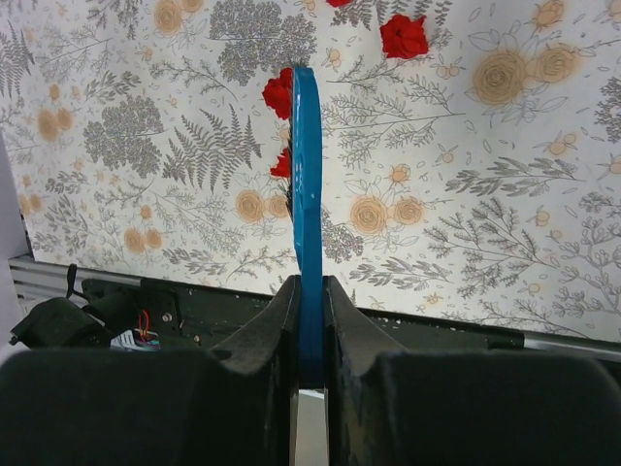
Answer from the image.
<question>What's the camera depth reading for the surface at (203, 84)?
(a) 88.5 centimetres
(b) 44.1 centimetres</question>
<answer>(b) 44.1 centimetres</answer>
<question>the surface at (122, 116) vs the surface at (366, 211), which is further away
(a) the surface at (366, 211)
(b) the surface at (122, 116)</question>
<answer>(b) the surface at (122, 116)</answer>
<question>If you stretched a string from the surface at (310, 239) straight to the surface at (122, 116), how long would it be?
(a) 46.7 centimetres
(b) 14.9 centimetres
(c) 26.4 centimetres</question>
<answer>(a) 46.7 centimetres</answer>
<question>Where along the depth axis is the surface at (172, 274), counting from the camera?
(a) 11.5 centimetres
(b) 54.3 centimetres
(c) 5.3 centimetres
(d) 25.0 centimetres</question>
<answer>(b) 54.3 centimetres</answer>
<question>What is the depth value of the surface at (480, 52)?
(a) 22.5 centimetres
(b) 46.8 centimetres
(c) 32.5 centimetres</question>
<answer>(c) 32.5 centimetres</answer>
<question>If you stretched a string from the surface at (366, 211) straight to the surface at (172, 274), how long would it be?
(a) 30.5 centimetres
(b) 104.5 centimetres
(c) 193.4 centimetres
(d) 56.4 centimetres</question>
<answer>(a) 30.5 centimetres</answer>
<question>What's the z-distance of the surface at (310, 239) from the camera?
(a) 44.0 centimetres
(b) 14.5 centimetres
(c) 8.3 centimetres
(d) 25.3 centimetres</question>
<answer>(b) 14.5 centimetres</answer>
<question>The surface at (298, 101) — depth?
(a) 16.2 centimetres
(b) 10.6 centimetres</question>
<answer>(a) 16.2 centimetres</answer>
